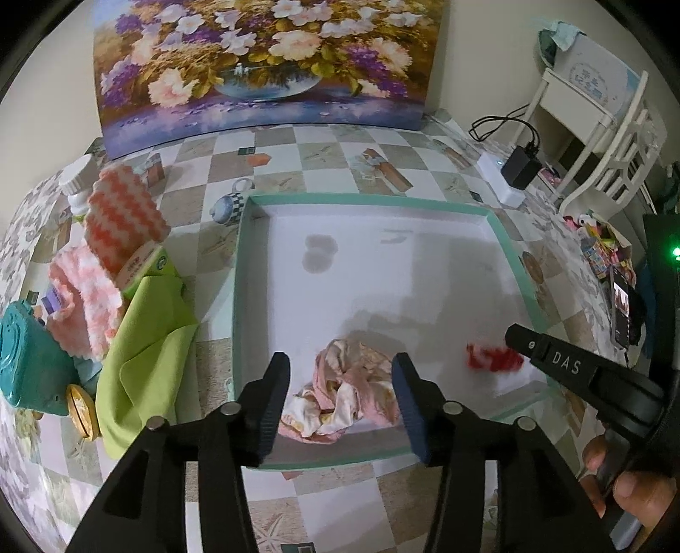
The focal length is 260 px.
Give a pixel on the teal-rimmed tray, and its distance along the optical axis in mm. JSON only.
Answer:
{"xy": [366, 199], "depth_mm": 255}

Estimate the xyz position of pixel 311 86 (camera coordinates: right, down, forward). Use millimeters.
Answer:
(-43, -324, 317)

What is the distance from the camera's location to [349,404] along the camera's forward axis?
0.515 ft

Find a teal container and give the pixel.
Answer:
(30, 357)

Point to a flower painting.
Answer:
(264, 64)

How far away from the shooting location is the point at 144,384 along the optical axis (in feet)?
0.457

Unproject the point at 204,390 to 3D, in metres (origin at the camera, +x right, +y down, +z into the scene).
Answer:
(-0.104, 0.076, 0.173)

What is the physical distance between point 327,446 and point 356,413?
0.039m

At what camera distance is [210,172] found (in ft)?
0.922

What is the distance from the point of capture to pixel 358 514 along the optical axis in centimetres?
14.1

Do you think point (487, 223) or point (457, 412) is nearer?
point (457, 412)

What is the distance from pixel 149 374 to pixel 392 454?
0.180 metres

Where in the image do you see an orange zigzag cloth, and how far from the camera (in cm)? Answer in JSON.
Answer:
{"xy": [123, 213], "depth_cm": 13.7}

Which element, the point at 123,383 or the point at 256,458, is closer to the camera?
the point at 256,458

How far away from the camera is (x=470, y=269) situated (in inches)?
10.28

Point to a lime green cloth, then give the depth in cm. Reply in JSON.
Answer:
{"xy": [145, 340], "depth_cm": 14.7}

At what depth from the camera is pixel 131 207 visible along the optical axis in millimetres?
141

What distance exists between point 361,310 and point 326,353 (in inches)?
2.39

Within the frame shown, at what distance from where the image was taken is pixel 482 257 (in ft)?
0.896

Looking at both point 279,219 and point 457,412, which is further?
point 279,219

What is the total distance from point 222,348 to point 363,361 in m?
0.111

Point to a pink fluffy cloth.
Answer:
(85,298)

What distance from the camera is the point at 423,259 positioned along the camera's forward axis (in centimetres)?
25.6
